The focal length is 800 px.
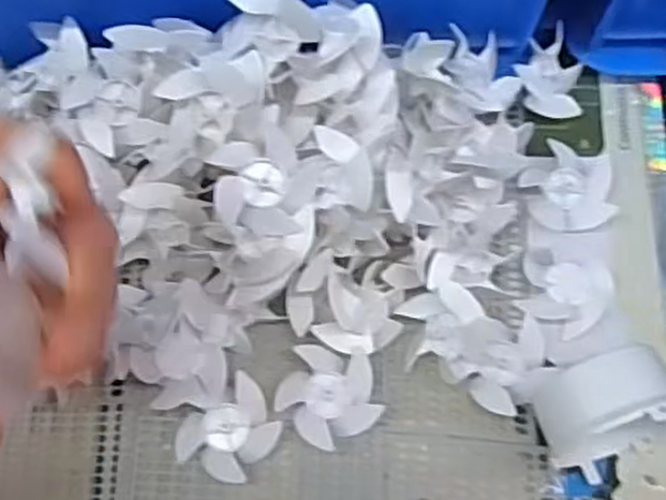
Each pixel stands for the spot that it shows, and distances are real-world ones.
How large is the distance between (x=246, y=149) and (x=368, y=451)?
12.6cm

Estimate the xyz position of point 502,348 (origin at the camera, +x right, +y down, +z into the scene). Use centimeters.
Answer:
(6.7, 3.9, 32.0)

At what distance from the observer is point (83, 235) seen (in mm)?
212

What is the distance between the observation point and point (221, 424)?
30.8 centimetres

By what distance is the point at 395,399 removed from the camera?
0.321 m

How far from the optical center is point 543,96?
353 mm

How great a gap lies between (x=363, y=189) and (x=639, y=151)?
0.466 ft

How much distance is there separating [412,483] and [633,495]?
84 mm

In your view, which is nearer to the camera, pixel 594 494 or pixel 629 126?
pixel 594 494

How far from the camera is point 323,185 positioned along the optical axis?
0.299m

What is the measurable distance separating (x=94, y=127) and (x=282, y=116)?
0.074 metres

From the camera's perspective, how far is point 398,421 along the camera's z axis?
31.9cm

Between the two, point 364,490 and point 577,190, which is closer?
point 364,490

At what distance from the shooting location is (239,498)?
0.306 m

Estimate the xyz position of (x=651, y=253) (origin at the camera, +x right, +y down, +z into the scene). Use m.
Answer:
(0.135, 0.002, 0.344)

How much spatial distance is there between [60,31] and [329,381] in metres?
0.178

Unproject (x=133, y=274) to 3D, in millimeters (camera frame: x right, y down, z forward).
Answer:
(-85, 10, 335)

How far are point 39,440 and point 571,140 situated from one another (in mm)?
259

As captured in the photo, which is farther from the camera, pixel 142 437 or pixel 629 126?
pixel 629 126

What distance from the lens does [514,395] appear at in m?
0.312

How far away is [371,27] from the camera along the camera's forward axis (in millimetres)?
306
